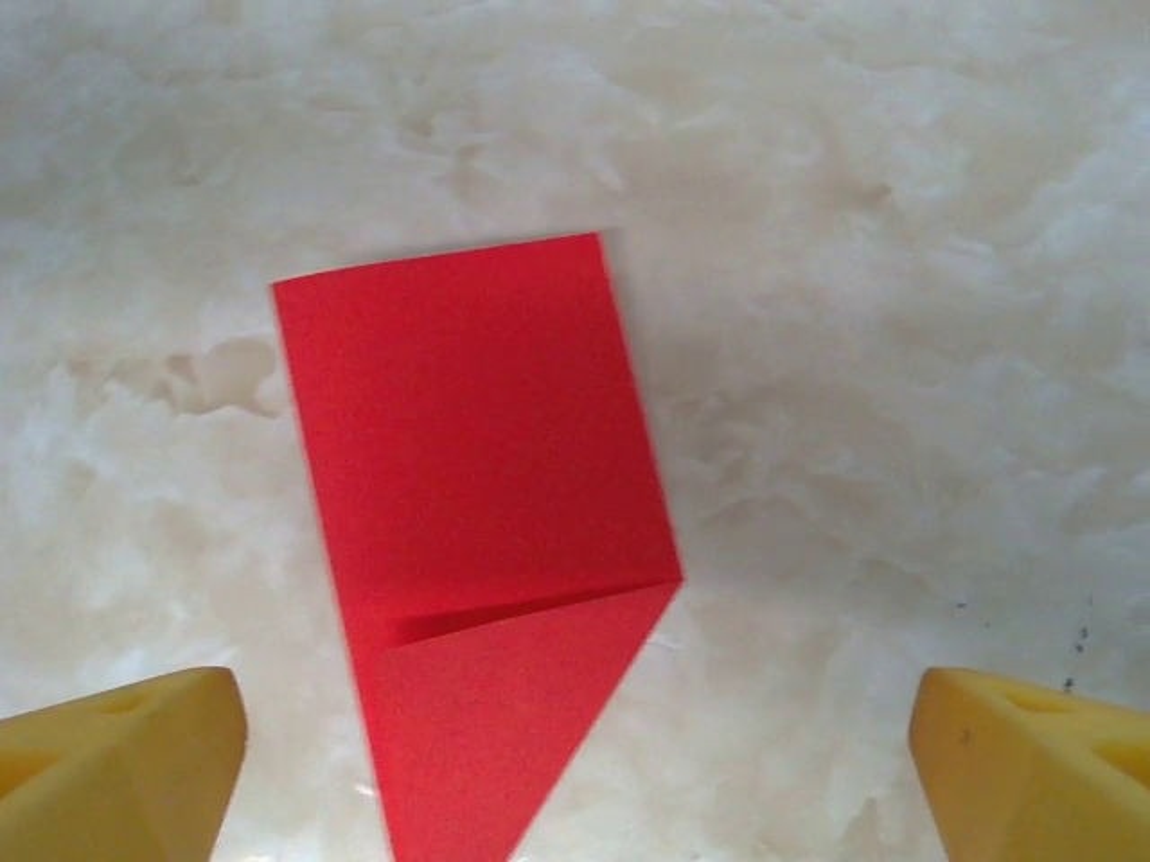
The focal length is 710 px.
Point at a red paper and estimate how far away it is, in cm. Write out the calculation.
Location: (489, 494)
Edges: (438, 256), (552, 784)
Size in pixels = √((552 − 438)² + (784 − 256)²) = 540 px
Real size ≈ 15.6 cm
Distance = focal length × real size ÷ size in pixels = 710 × 15.6 ÷ 540 = 20.5 cm
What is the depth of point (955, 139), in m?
0.225
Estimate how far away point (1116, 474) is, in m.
0.199
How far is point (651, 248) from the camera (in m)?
0.228
